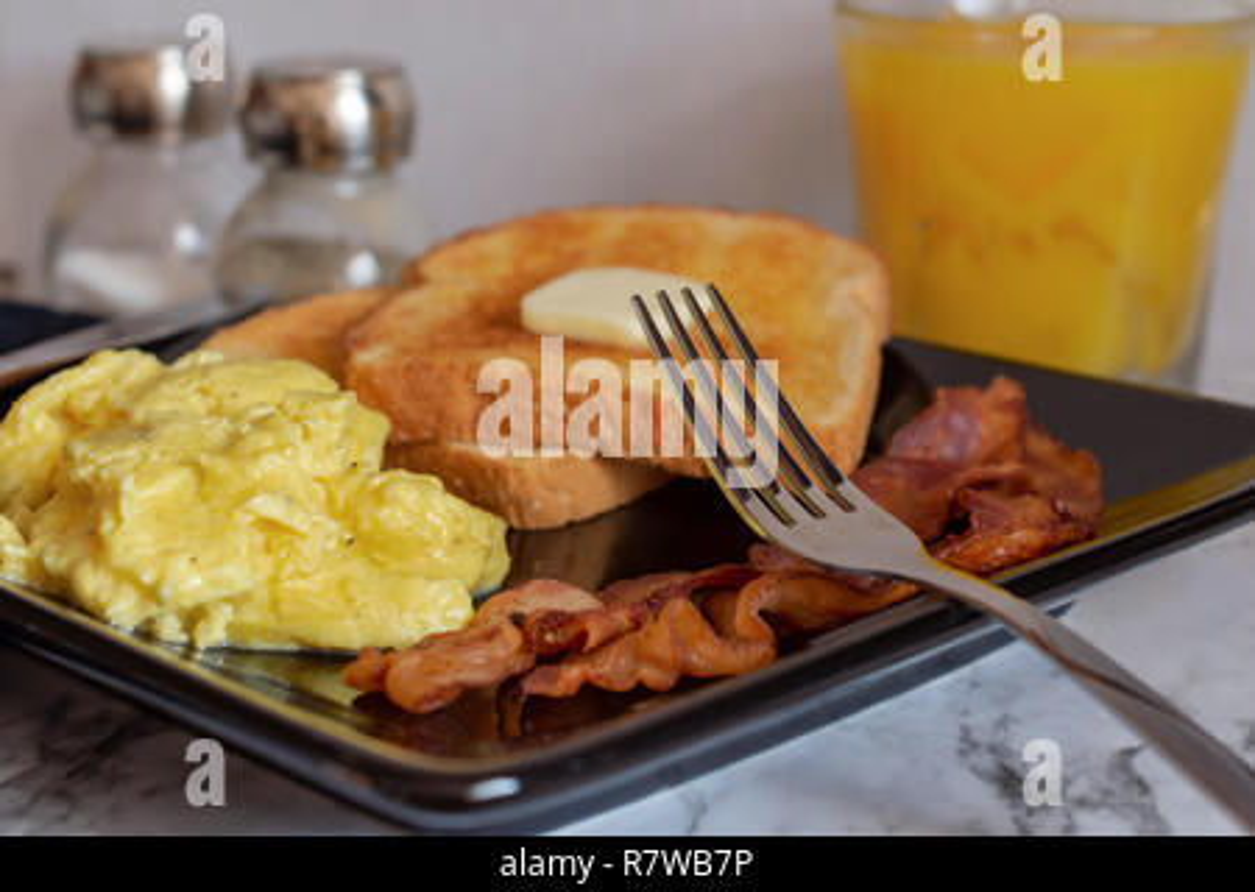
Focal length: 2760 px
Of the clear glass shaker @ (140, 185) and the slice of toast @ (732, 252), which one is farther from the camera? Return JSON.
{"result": "clear glass shaker"}
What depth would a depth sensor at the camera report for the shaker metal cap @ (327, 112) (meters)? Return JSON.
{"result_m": 0.687}
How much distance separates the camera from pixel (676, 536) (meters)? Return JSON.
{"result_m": 0.500}
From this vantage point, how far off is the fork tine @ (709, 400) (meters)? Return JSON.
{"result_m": 0.477}
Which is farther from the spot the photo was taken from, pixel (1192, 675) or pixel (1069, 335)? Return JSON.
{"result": "pixel (1069, 335)"}
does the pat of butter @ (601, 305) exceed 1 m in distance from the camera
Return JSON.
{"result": false}
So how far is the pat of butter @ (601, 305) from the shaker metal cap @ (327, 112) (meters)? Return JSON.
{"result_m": 0.187}
